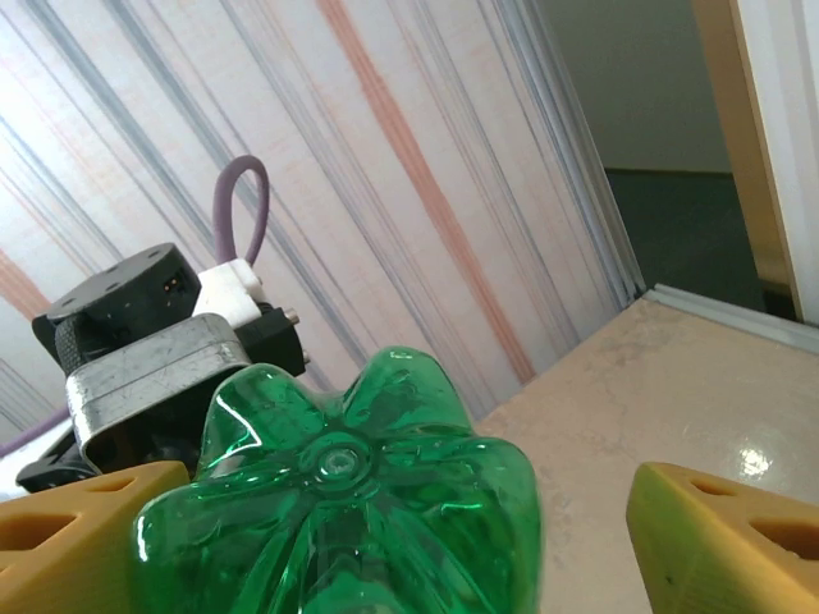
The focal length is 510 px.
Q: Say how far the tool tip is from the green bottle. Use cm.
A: Something like 1.8 centimeters.
